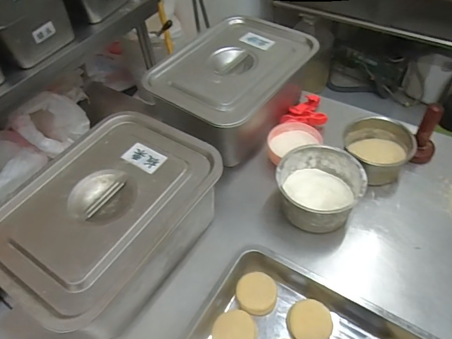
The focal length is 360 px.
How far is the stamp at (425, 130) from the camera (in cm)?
71.9
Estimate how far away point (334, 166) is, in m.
0.63
